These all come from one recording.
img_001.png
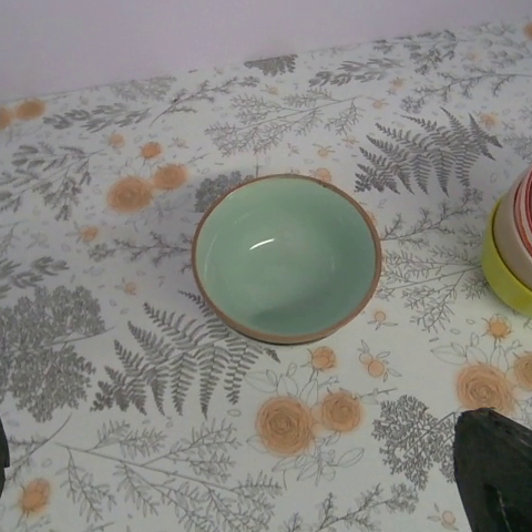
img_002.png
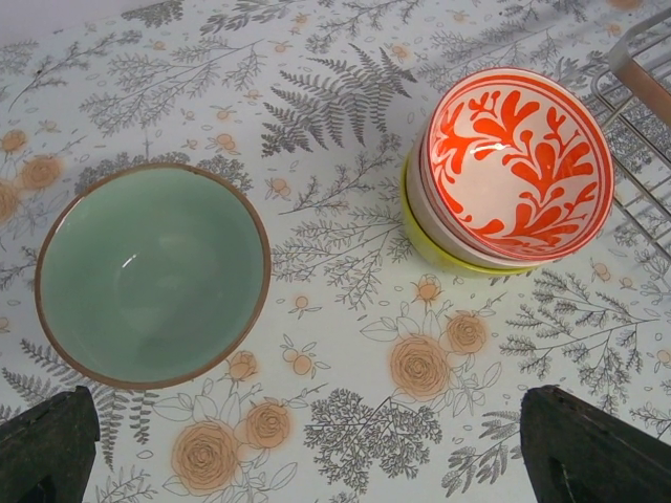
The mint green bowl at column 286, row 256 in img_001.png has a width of 120 mm.
